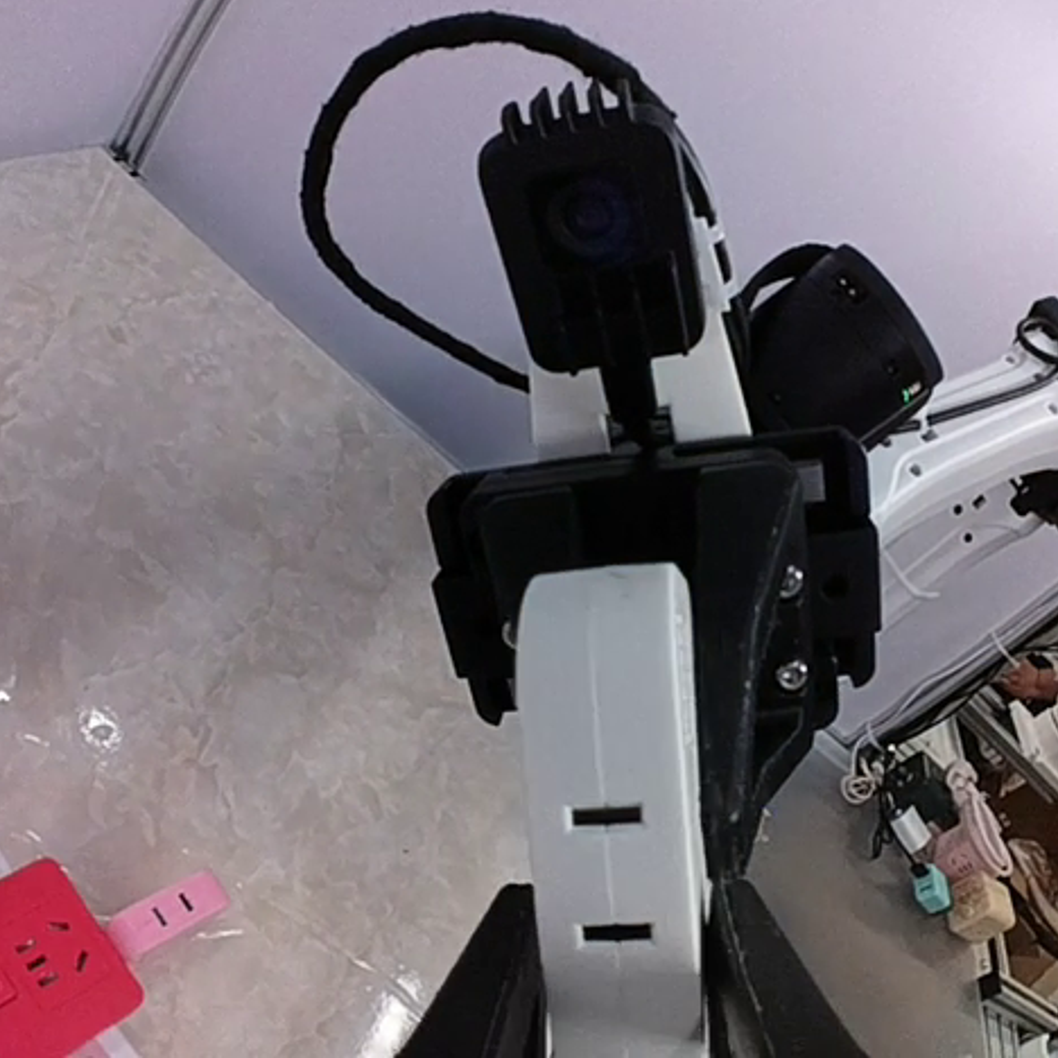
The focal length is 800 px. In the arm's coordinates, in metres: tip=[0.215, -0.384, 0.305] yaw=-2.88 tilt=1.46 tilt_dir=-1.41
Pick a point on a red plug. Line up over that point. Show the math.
Red plug: at (30, 977)
Spot straight below the gripper: (622, 912)
Gap right in the image ≈ -0.067 m
Gap up in the image ≈ 0.014 m (measured parallel to the ground, though from here the point appears below the landing spot)
Image right, in the arm's axes = (cos(yaw), sin(yaw)) = (cos(-2.88), sin(-2.88)) = (-0.966, -0.259)
Image up, in the arm's axes = (-sin(yaw), cos(yaw)) = (0.259, -0.966)
Move = gap right · image right + gap up · image up = -0.067 · (-0.966, -0.259) + 0.014 · (0.259, -0.966) = (0.068, 0.004) m
New position = tip + move = (0.215, -0.384) + (0.068, 0.004) = (0.283, -0.380) m
Length of the move = √(0.068² + 0.004²) = 0.068 m
Lined up before the move (within 0.02 m)? 0.068 ≥ 0.02, so no
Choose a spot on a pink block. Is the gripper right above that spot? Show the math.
Pink block: at (186, 905)
Spot straight below the gripper: (622, 912)
Gap right in the image ≈ -0.025 m
Gap up in the image ≈ 0.067 m
Image right, in the arm's axes = (cos(yaw), sin(yaw)) = (cos(-2.88), sin(-2.88)) = (-0.966, -0.259)
Image up, in the arm's axes = (-sin(yaw), cos(yaw)) = (0.259, -0.966)
Move = gap right · image right + gap up · image up = -0.025 · (-0.966, -0.259) + 0.067 · (0.259, -0.966) = (0.042, -0.058) m
New position = tip + move = (0.215, -0.384) + (0.042, -0.058) = (0.257, -0.442) m
Length of the move = √(0.042² + (-0.058)²) = 0.072 m
Lined up (within 0.02 m)? 0.072 ≥ 0.02, so no
